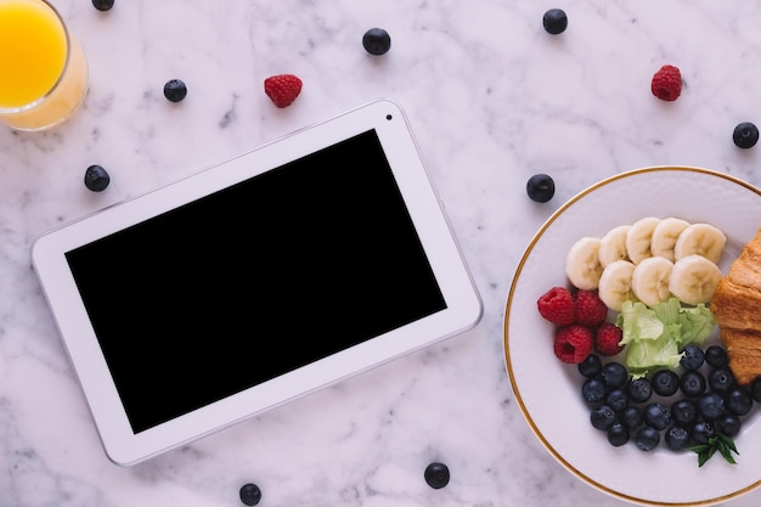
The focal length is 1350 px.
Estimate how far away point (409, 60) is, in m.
0.820
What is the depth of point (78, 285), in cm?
79.2
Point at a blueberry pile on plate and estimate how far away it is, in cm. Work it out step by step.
Position in the image: (670, 403)
Opposite edges: (582, 395), (753, 407)
Apparent span = sqrt((753 - 582)**2 + (407 - 395)**2) = 171 px
Real span ~ 10.0 cm
Distance = focal length * real span / apparent span = 1350 * 10.0 / 171 = 78.9 cm
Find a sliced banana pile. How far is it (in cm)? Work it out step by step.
Position in the image: (649, 262)
Opposite edges: (565, 268), (720, 257)
Apparent span = sqrt((720 - 565)**2 + (268 - 257)**2) = 155 px
Real span ~ 9.0 cm
Distance = focal length * real span / apparent span = 1350 * 9.0 / 155 = 78.4 cm
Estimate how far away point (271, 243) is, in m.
0.786
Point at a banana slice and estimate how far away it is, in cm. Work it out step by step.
Position in the image: (694, 279)
Opposite edges: (671, 292), (716, 265)
Apparent span = sqrt((716 - 671)**2 + (292 - 265)**2) = 52 px
Real span ~ 3.0 cm
Distance = focal length * real span / apparent span = 1350 * 3.0 / 52 = 77.9 cm
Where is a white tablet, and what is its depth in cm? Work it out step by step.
Position in the image: (254, 282)
Opposite edges: (72, 355), (440, 206)
Apparent span = sqrt((440 - 72)**2 + (355 - 206)**2) = 397 px
Real span ~ 23.3 cm
Distance = focal length * real span / apparent span = 1350 * 23.3 / 397 = 79.2 cm
